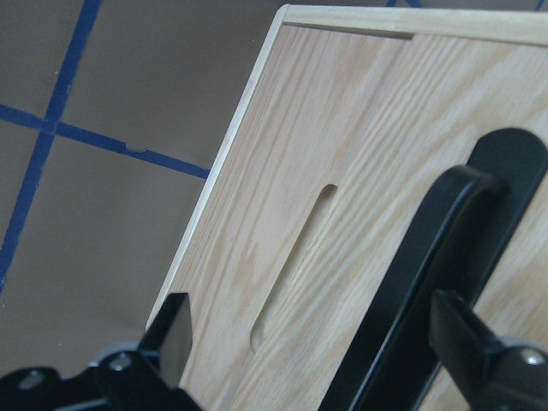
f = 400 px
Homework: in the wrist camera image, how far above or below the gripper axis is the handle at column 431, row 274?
17mm up

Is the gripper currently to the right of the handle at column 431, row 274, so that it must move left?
no

